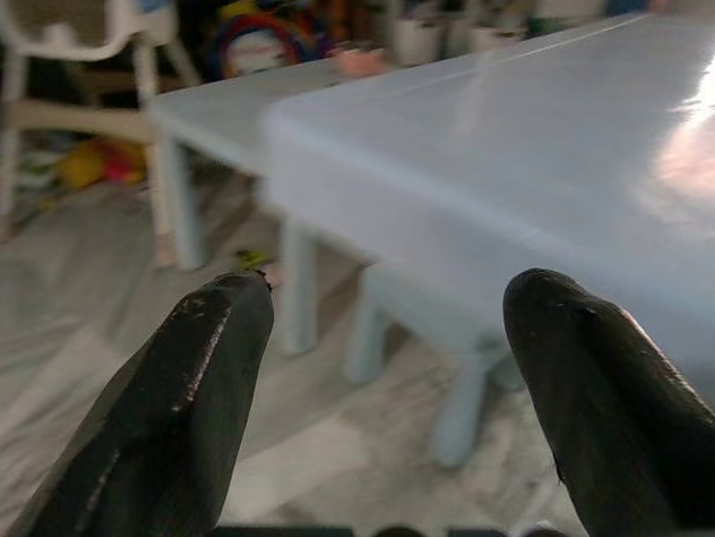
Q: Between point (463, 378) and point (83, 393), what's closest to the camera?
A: point (463, 378)
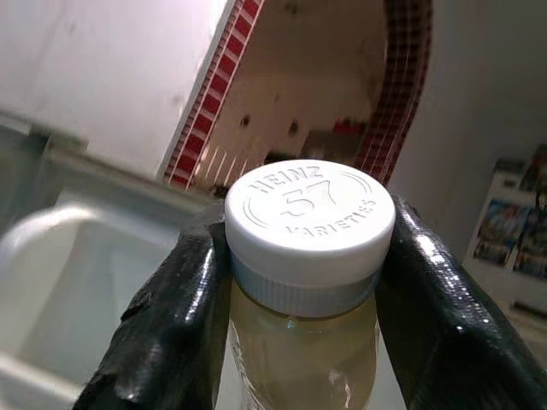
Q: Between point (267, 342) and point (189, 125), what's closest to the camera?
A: point (267, 342)
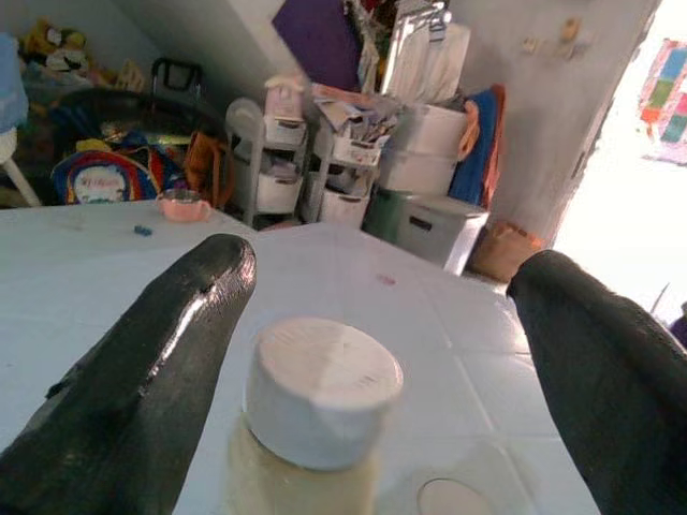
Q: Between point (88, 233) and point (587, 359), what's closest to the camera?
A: point (587, 359)
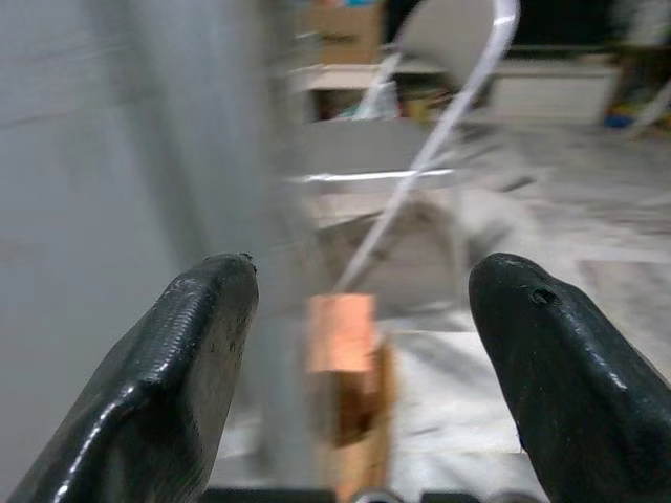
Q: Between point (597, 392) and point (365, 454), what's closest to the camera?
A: point (597, 392)
